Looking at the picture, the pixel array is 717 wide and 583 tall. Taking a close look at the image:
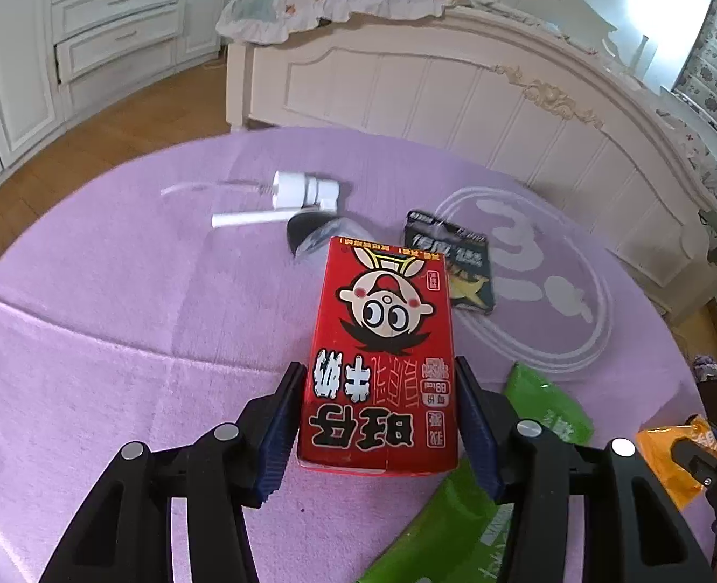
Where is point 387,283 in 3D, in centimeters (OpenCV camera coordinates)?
(1.1, -0.3, 12.6)

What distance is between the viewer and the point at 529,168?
2.768 ft

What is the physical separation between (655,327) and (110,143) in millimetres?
1806

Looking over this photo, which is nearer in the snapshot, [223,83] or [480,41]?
[480,41]

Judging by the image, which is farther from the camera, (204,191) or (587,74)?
(587,74)

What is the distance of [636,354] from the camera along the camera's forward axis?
0.591 feet

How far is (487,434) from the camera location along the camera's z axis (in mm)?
76

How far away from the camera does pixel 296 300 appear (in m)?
0.162

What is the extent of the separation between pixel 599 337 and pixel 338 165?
0.226 m

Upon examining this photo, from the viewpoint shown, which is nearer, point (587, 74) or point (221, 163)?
point (221, 163)

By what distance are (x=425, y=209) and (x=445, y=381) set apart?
14.4 cm

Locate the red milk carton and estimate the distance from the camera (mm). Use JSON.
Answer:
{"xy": [383, 352], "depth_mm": 111}

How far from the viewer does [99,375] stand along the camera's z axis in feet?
0.378

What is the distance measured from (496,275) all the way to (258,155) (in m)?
0.184

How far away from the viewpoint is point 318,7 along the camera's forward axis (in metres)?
0.616

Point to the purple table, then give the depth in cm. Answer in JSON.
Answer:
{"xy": [116, 330], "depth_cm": 13.0}

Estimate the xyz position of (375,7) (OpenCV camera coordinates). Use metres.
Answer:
(0.028, -0.687, 0.587)

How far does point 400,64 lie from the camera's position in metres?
0.757

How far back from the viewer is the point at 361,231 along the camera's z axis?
19.1 centimetres
